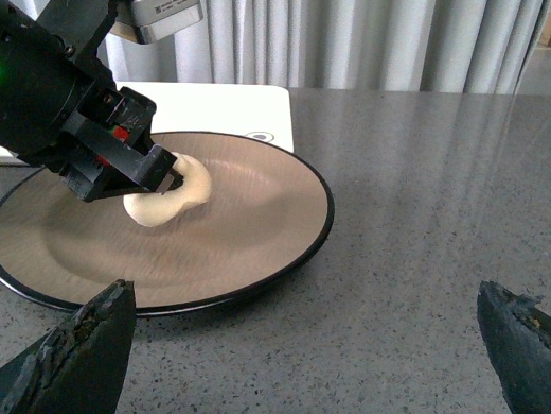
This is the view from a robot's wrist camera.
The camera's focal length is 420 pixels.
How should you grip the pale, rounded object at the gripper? Gently, without squeezing hard.
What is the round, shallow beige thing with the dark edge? A plate.
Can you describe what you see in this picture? A black robot gripper is holding or touching a pale, rounded, bun-like object over a beige plate with a dark rim on a speckled grey surface, with a white flat object and a pale curtain behind.
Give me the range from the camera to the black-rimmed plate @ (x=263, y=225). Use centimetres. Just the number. 30.0
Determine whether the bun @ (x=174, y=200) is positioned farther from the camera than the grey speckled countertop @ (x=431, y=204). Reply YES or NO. NO.
